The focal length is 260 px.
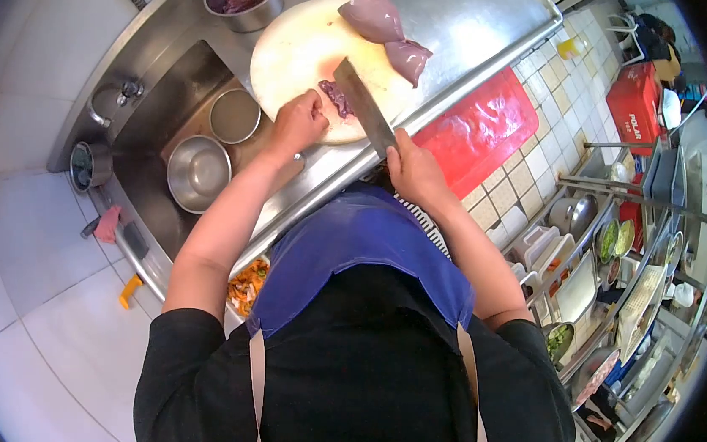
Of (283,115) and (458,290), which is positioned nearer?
(458,290)

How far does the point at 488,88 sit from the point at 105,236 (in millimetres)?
1450

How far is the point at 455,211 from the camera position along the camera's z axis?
0.38 metres

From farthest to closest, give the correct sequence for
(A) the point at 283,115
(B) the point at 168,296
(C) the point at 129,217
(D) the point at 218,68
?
(D) the point at 218,68
(C) the point at 129,217
(A) the point at 283,115
(B) the point at 168,296

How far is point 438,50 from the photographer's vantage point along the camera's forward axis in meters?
0.56

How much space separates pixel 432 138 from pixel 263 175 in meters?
0.67

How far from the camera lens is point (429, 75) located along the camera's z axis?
59.0 centimetres

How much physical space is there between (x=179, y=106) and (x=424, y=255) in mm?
1018

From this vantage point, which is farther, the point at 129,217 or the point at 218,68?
the point at 218,68

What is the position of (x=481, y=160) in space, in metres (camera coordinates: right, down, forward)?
(0.484, -0.221, 0.880)

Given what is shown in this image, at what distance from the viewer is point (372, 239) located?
284 mm

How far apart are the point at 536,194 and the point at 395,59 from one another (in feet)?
5.26

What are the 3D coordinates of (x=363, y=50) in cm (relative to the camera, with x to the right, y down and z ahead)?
(3.0, -38.1, 49.4)

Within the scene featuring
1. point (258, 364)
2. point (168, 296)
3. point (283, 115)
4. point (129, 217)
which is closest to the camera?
point (258, 364)

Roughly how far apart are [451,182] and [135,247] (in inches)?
43.77

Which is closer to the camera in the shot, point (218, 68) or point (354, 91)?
point (354, 91)

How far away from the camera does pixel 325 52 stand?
48.6 centimetres

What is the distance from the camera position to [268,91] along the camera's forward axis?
1.602ft

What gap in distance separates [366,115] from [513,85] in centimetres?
84.5

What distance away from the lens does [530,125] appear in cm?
89.7

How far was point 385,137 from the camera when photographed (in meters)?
0.44

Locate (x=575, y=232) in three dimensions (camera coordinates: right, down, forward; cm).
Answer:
(137.6, 8.6, 116.6)

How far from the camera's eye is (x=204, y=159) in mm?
880
